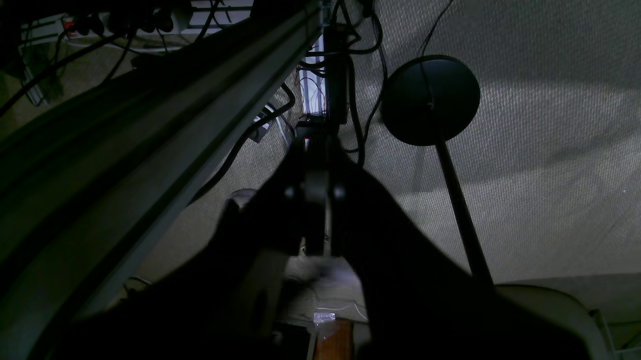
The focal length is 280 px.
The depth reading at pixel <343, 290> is 1277mm.
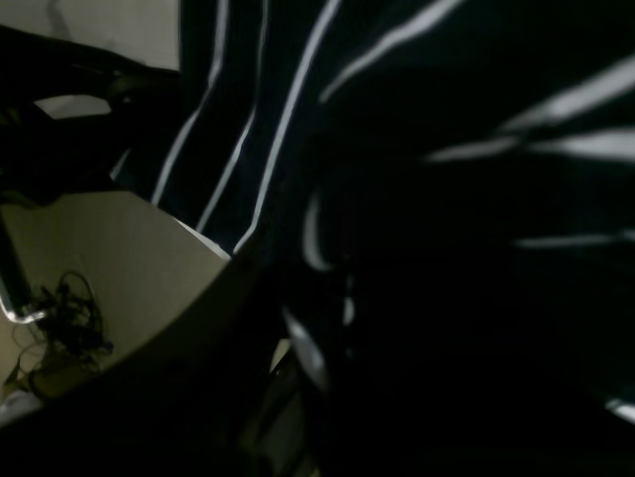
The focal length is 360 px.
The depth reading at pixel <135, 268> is 1323mm.
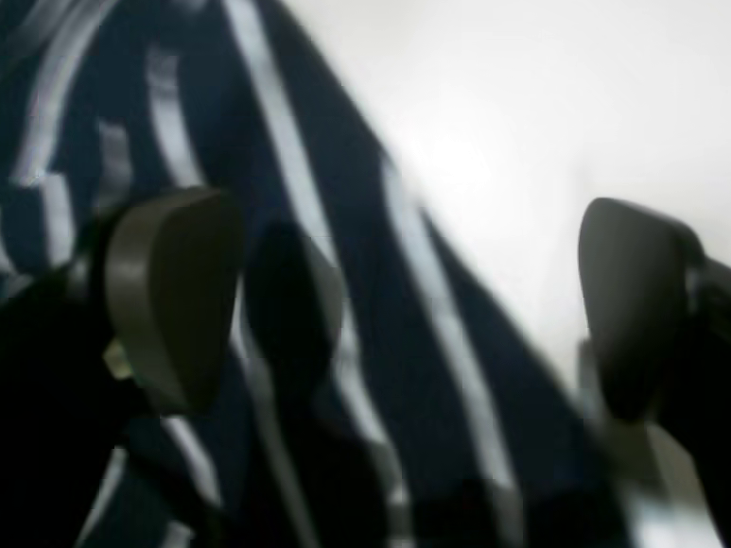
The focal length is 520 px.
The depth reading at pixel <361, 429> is 142mm.
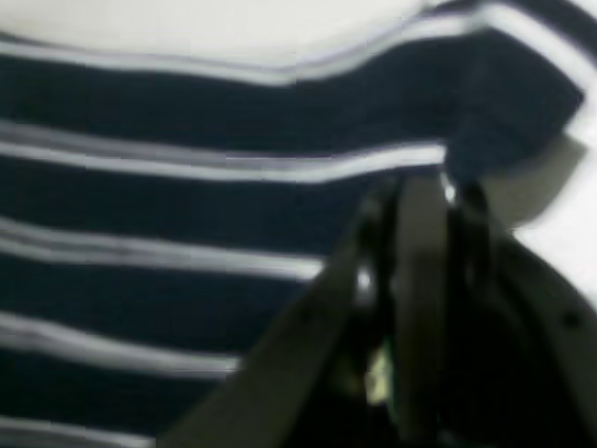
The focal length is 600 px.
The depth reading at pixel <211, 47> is 181mm.
